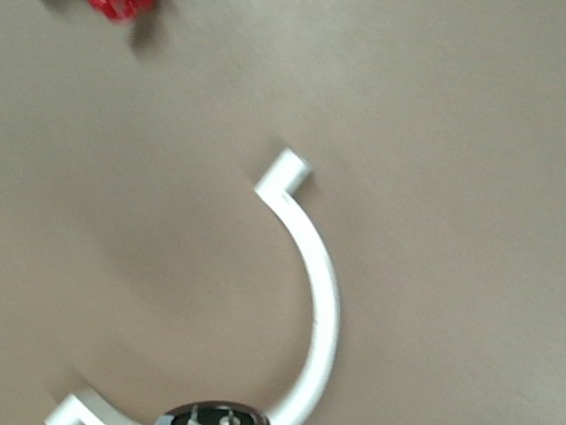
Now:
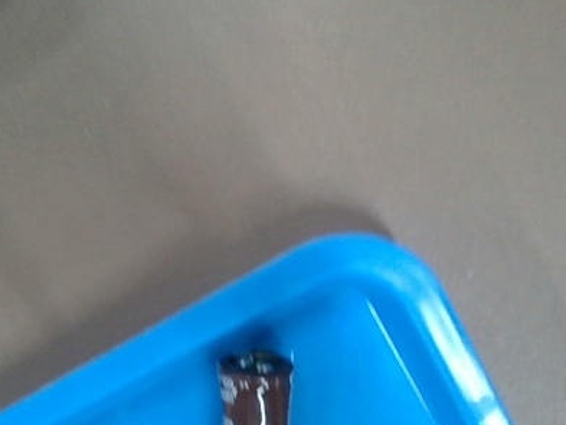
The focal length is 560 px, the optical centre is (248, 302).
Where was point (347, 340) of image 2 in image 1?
out of view
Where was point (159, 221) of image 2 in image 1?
out of view
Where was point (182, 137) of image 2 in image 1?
out of view
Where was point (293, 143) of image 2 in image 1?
out of view
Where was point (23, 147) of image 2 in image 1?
out of view
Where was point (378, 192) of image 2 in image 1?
out of view
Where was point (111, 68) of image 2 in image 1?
out of view
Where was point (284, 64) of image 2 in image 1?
out of view
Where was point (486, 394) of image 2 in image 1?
out of view
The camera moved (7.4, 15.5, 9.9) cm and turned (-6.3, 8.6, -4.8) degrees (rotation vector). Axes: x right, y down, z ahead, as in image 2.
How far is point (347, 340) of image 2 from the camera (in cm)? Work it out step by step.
Match in image 1: out of view, so can't triangulate
Depth by eye ≈ 22.5 cm
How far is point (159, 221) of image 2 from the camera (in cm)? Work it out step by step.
Match in image 1: out of view, so can't triangulate
Depth by eye ≈ 22.5 cm
